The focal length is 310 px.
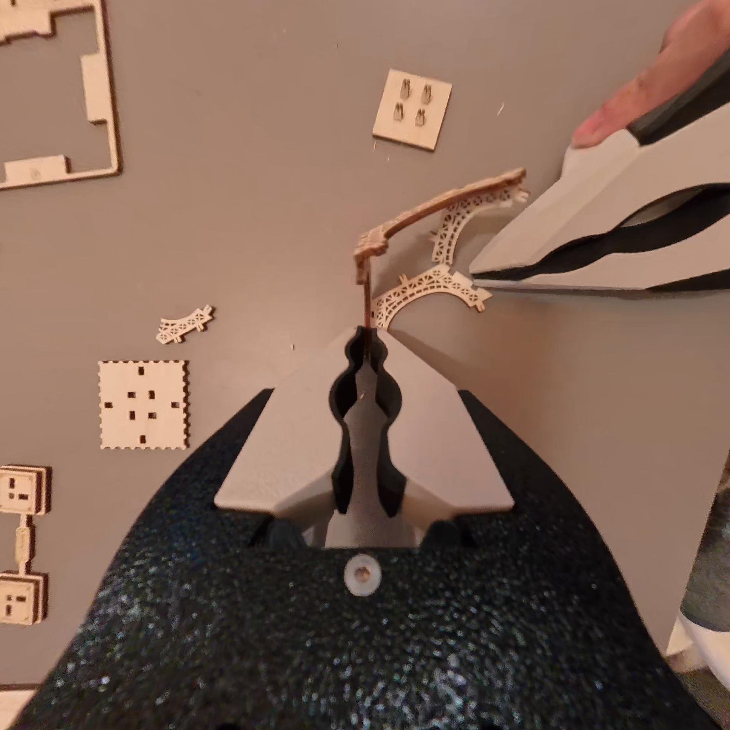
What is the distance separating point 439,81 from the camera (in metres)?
0.152

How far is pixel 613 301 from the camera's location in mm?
150

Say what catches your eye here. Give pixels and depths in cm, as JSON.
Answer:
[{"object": "grey table", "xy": [245, 237], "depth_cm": 16.0}, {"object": "punched-out sheet", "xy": [99, 118], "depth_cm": 15.9}, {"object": "pegged square plate", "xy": [413, 108], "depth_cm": 15.1}, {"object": "small loose arch", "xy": [184, 324], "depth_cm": 15.9}, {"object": "slotted square plate", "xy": [143, 405], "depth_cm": 16.1}]

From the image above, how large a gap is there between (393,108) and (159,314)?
159 mm

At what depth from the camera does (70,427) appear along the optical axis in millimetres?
166

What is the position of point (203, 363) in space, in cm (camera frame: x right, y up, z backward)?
(-8.5, 0.1, -16.2)

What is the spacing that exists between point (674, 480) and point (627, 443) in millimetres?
28

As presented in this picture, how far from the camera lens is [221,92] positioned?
0.520ft

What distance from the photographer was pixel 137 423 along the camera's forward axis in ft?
0.529

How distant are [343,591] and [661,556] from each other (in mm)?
190

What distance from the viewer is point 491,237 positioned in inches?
6.01

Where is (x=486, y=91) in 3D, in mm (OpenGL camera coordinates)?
(60, 135, -152)

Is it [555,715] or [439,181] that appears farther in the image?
[439,181]

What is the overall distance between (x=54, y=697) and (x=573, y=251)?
0.176 m

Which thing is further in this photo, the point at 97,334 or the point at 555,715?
the point at 97,334

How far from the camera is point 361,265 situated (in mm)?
142

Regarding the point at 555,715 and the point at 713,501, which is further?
the point at 713,501

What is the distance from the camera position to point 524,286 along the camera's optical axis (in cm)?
13.7
